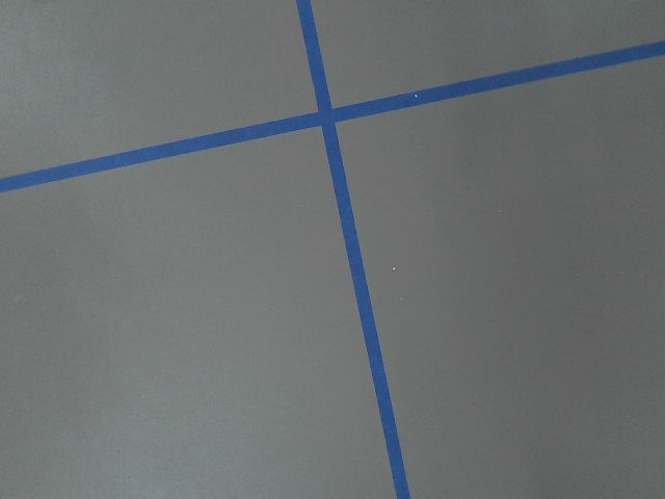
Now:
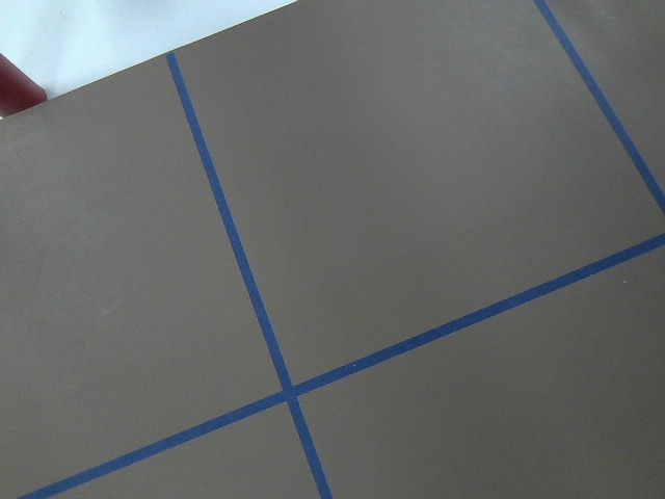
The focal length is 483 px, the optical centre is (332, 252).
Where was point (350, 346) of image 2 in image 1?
[416, 71]
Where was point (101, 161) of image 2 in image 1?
out of view
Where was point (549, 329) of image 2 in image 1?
out of view
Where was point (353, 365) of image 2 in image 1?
[416, 96]
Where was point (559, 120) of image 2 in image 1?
out of view
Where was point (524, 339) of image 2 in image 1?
[638, 103]
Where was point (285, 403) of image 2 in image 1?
[319, 128]
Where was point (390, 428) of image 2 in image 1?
[445, 181]
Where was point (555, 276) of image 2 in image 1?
out of view
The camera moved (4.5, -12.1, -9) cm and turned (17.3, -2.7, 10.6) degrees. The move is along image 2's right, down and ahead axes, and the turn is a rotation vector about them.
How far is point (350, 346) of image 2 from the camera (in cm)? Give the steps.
Match in image 1: (416, 71)
Lens distortion: small
With the camera's turn undone = (416, 71) rotated by (-17.3, 2.7, -10.6) degrees = (413, 210)
Shift in y = 210 - 346 = -136 px
Pixels from centre = 210 - 252 = -42 px
Depth = (focal length · move down - pixels from centre · move ahead) / shift = (483 · (-12.1) - (-42) · (-9)) / (-136) = (-5844.3 - 378) / (-136) = -6222.3 / (-136) = 45.8 cm
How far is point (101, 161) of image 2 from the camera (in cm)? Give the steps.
Match in image 1: out of view, so can't triangulate
Estimated depth ≈ 52.1 cm
